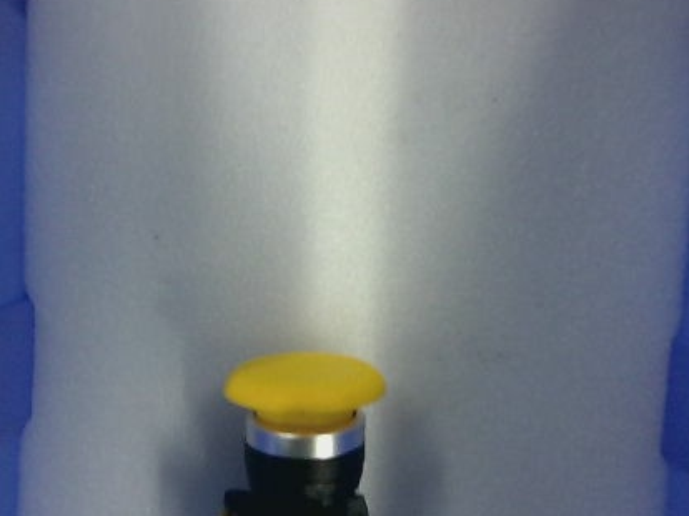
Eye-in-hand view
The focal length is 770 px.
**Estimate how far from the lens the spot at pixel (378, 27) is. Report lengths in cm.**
Somewhere near 20.2cm.

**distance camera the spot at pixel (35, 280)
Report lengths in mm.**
The spot at pixel (35, 280) sits about 202mm away.

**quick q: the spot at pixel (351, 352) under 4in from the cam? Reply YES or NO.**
NO

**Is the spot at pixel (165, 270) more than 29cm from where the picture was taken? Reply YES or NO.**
NO

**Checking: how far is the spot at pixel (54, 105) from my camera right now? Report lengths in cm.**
19.9cm from the camera.

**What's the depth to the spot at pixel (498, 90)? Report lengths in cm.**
The spot at pixel (498, 90) sits about 20.4cm away.

